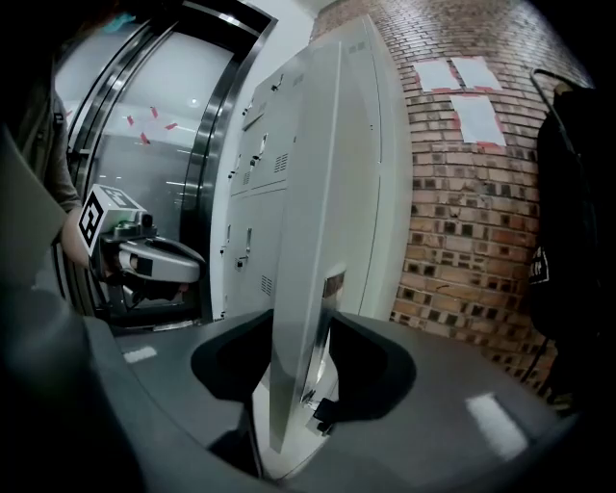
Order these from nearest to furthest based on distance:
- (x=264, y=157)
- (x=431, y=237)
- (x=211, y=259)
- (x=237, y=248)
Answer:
(x=431, y=237), (x=264, y=157), (x=237, y=248), (x=211, y=259)

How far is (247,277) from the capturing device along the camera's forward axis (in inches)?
24.51

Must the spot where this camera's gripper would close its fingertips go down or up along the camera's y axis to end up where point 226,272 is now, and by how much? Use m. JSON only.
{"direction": "down", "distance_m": 0.129}

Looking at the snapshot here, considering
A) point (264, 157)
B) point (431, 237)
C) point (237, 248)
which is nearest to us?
point (431, 237)

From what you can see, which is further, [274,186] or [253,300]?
[253,300]

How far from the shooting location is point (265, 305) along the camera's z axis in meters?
0.52

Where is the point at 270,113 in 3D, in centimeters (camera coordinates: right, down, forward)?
(-18.2, -64.5, 56.8)

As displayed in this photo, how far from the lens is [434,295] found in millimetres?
465

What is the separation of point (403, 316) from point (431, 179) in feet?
2.00

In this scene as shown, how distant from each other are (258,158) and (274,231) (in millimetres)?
374

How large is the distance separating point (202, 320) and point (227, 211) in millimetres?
769

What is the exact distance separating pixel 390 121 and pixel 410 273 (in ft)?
1.84

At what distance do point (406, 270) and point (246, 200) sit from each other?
2.592 feet

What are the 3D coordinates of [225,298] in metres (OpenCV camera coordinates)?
(-0.542, 0.366, 0.853)

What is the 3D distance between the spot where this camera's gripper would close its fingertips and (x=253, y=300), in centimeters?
57.0

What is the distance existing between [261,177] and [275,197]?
164mm

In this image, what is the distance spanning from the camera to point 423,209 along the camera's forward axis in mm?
506

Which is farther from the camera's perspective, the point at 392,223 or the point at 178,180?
the point at 178,180

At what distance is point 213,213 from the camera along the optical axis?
0.80m

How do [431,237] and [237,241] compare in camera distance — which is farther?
[237,241]

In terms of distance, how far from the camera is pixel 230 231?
0.79 metres

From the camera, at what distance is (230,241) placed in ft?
2.55

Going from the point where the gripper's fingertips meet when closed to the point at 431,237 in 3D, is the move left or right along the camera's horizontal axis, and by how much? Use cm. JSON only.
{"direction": "right", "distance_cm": 51.2}

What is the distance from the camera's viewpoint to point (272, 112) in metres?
0.56

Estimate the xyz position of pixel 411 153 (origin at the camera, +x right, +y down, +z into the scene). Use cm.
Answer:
(46.0, -39.5, 50.2)

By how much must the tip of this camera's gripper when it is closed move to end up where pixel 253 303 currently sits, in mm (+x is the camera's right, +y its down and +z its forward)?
(-230, 215, 481)

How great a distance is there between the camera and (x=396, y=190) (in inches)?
9.61
